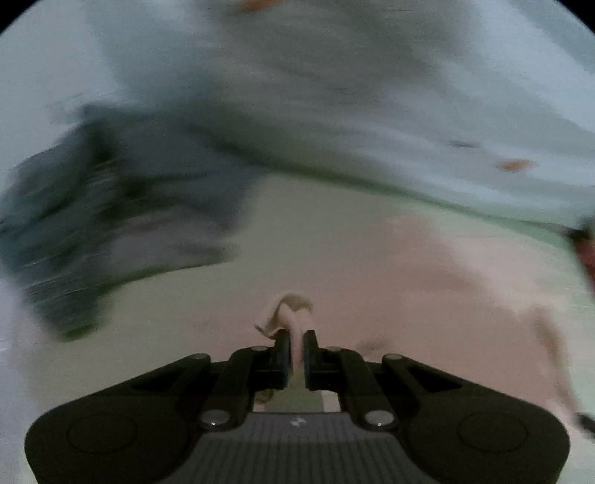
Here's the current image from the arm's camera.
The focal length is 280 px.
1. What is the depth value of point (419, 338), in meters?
0.298 m
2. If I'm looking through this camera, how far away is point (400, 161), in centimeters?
43.1 cm
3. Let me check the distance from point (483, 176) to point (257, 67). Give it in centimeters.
43.4 cm
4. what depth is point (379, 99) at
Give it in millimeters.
343 mm
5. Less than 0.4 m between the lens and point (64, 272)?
yes
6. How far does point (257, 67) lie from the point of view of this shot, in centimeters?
33.1 cm
